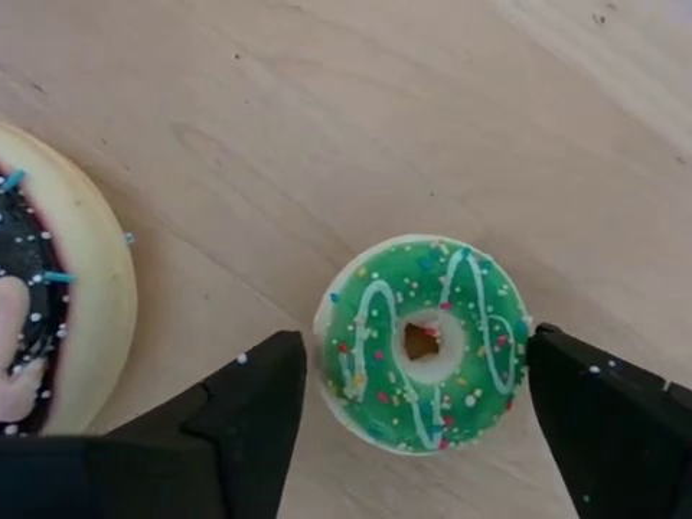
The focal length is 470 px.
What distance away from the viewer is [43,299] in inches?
3.45

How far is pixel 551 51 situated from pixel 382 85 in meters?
0.045

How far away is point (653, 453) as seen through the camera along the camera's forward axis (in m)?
0.062

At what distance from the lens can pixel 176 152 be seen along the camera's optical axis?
0.384ft

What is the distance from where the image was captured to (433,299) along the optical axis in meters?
0.097

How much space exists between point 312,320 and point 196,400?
0.049 m

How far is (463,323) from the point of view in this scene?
9.8cm

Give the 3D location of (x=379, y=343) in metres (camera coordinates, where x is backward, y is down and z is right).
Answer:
(-0.095, 0.017, 0.007)

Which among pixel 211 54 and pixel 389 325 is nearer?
pixel 389 325

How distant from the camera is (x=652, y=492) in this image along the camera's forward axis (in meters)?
0.063

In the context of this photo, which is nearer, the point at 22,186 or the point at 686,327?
the point at 22,186

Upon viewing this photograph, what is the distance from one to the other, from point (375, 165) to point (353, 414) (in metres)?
0.060

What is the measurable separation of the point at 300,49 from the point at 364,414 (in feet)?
0.289

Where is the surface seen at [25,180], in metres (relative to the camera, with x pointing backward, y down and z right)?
(-0.090, -0.015, -0.059)

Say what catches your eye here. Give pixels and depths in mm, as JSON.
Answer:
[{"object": "small green donut", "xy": [421, 359], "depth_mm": 103}]

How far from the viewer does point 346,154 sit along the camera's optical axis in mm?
117

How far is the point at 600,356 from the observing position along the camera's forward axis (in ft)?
0.275
